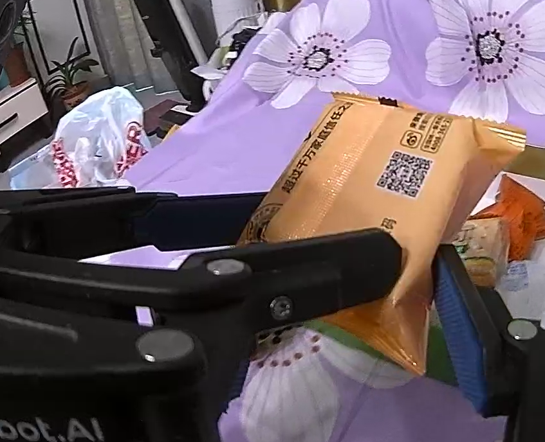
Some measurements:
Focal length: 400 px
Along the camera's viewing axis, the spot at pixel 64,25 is one hundred ninety-three centimetres out.
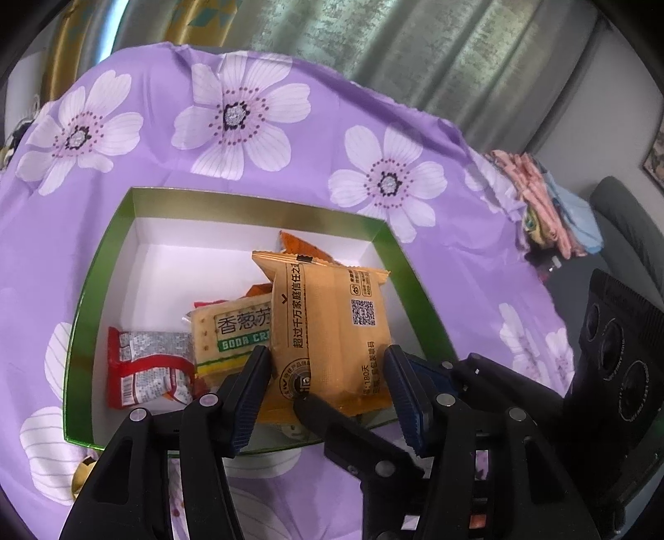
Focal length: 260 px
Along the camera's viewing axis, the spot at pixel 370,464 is seven centimetres out.
